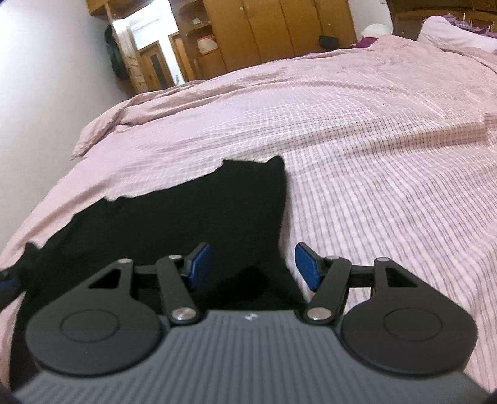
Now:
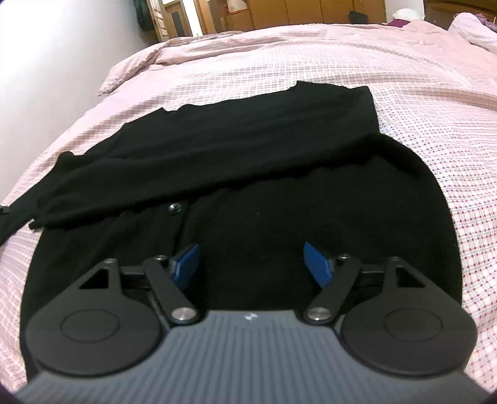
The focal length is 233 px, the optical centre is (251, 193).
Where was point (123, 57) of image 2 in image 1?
[101, 109]
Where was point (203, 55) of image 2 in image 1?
[163, 113]
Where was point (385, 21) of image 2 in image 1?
[355, 41]
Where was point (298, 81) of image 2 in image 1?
[226, 159]
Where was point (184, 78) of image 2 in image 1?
[136, 150]
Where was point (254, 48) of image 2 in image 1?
[211, 101]
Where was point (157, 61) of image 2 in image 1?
[122, 122]
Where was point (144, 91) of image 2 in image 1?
[102, 165]
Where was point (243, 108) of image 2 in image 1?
[165, 205]
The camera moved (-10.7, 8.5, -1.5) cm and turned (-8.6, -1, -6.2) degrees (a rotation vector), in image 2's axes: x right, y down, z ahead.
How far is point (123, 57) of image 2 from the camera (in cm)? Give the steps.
Same point in image 1: (101, 109)
Lens distortion: too large to triangulate
Depth ≈ 210.2 cm
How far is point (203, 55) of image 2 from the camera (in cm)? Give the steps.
Same point in image 1: (163, 113)
Lens distortion: too large to triangulate
Depth ≈ 84.7 cm
